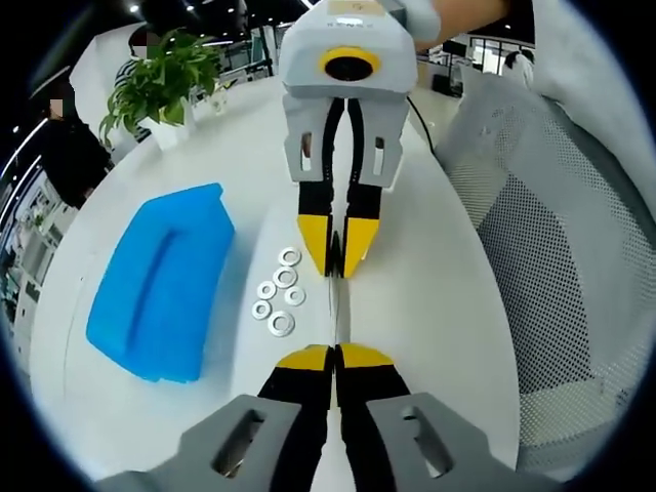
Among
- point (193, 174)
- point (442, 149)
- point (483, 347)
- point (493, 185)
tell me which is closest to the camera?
point (483, 347)

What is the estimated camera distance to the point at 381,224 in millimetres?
194

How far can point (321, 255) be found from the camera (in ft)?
0.49

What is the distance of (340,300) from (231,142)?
1.249 feet

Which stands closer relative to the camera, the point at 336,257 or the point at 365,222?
the point at 365,222

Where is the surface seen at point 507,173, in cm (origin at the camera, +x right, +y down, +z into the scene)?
(20.9, -8.6, 18.3)

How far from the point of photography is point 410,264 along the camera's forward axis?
16.6cm

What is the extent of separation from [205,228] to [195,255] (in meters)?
0.07

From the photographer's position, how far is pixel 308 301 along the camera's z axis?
6.07 inches

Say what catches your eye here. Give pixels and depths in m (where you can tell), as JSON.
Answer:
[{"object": "blue container", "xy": [159, 282], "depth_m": 0.168}, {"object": "potted plant", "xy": [155, 86]}]

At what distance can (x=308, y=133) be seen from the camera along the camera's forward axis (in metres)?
0.13

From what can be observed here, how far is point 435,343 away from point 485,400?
0.207ft

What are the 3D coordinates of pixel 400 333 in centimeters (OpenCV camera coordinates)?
(4.6, 5.9, 13.3)

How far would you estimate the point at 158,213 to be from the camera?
185mm

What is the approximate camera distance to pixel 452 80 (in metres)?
3.11

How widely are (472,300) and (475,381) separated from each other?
6.4cm

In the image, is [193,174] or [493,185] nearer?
[493,185]

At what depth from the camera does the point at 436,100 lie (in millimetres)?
3143
